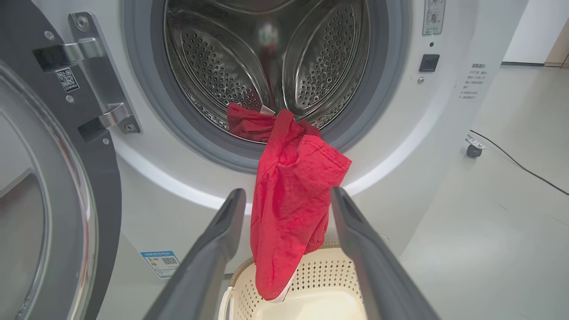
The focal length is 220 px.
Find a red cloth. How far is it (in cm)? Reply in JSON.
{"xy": [303, 168], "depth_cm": 29.3}
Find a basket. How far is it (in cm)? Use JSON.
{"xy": [325, 294], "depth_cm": 46.9}
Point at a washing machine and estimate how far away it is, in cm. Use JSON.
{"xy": [127, 70], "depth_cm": 24.1}
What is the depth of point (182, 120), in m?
0.28
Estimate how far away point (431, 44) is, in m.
0.25
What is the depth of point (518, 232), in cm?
60.5
